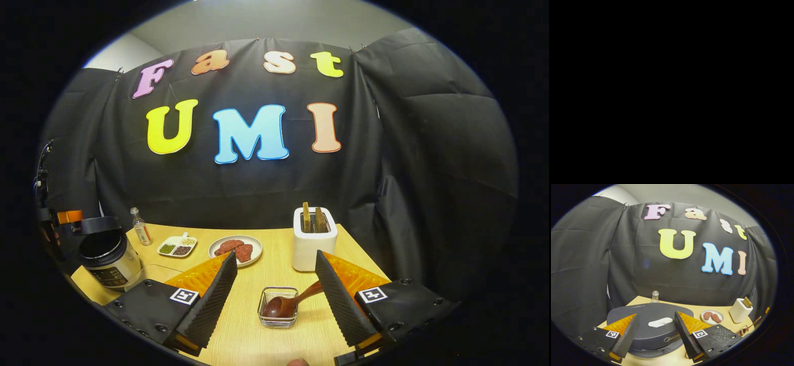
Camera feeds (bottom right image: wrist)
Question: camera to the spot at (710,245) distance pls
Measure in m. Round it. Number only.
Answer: 0.70

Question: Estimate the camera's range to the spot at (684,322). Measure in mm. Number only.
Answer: 113

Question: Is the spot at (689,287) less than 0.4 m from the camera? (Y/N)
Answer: N

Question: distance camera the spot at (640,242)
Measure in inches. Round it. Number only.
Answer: 29

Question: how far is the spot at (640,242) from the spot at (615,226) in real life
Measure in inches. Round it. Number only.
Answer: 20

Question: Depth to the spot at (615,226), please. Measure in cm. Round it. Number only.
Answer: 67

